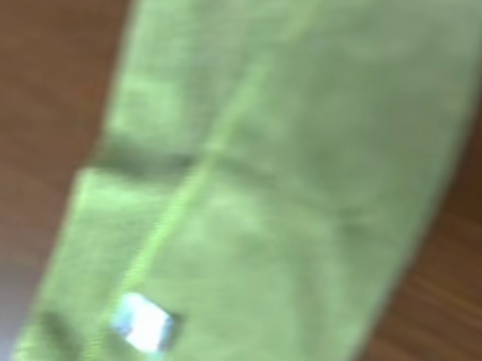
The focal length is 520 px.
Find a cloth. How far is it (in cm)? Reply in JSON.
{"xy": [260, 183], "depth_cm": 28.4}
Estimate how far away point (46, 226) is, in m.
0.297
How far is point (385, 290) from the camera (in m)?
0.274
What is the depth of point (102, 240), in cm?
29.3
